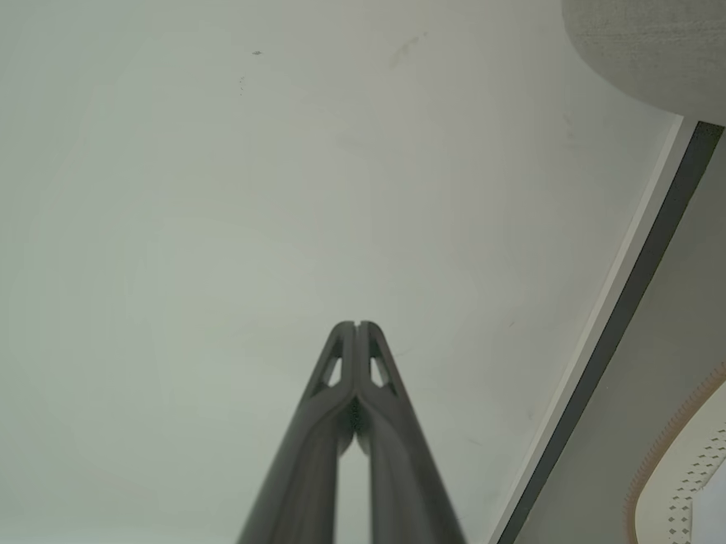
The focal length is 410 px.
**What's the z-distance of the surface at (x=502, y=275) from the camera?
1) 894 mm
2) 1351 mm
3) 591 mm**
3)

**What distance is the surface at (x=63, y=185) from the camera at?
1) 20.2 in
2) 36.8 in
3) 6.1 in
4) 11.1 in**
1)

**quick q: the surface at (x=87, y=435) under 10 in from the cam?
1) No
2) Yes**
1)

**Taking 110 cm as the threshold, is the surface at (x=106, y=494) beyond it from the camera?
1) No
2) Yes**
1)

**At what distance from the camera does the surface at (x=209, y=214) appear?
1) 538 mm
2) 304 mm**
1)

